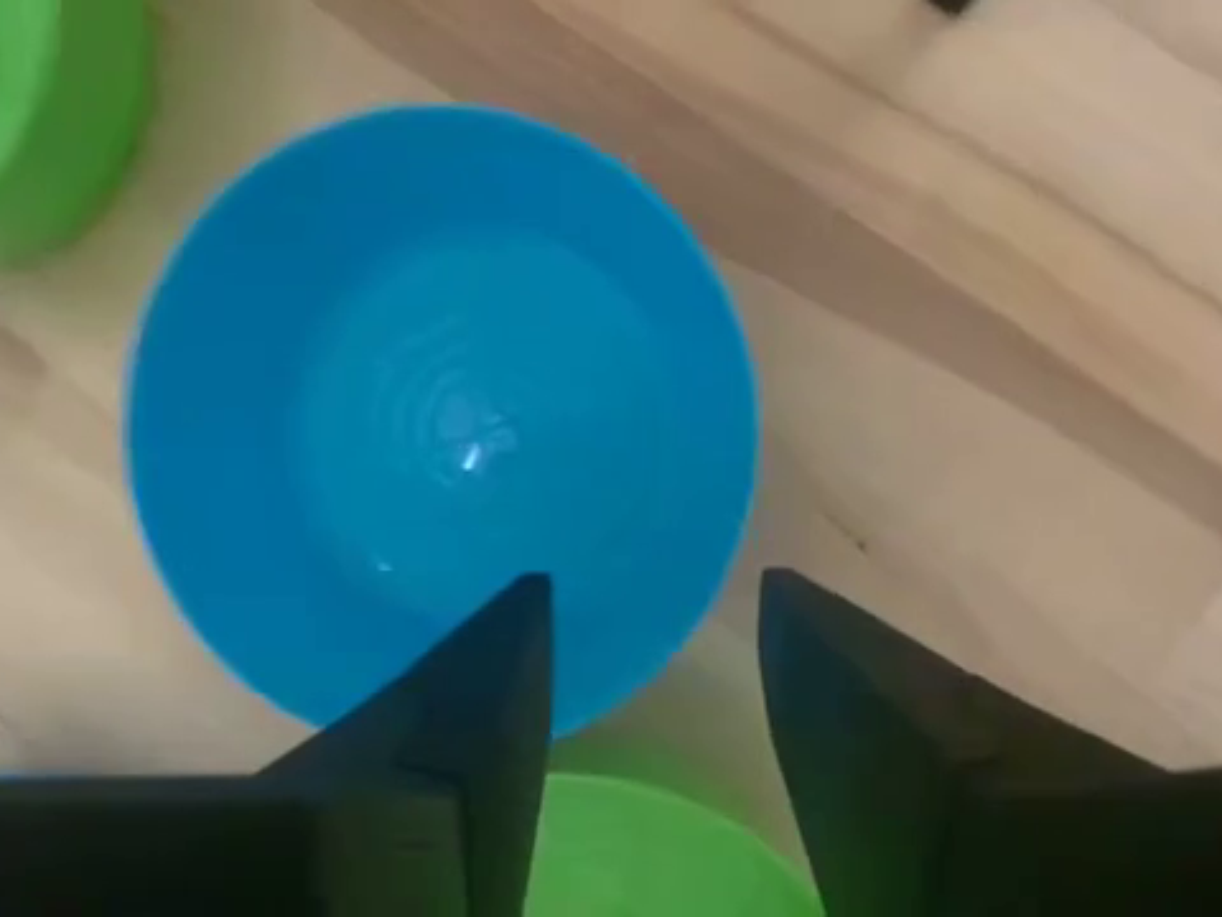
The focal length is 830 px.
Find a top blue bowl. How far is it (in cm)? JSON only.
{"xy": [441, 411], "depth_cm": 19.4}
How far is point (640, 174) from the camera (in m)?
0.187
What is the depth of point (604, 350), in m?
0.188
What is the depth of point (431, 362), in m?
0.193
